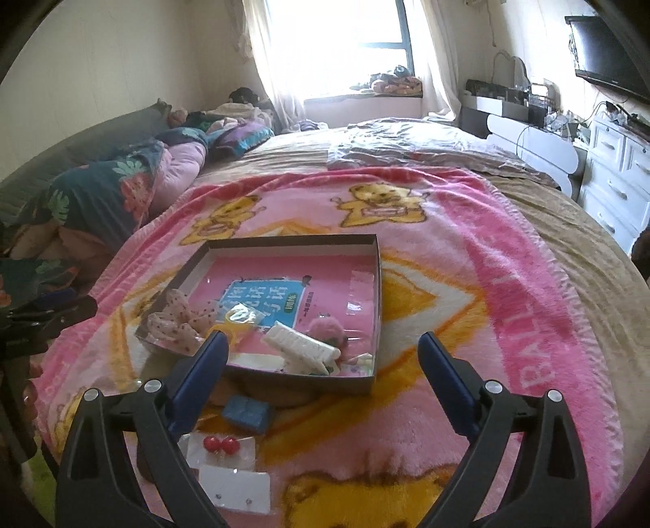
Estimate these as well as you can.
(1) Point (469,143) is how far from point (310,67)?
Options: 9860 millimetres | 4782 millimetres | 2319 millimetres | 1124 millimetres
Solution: 2319 millimetres
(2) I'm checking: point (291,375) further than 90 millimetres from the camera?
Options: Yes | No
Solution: Yes
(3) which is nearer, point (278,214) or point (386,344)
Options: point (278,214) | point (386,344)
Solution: point (386,344)
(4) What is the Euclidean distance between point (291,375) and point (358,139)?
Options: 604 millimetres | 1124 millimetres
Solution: 1124 millimetres
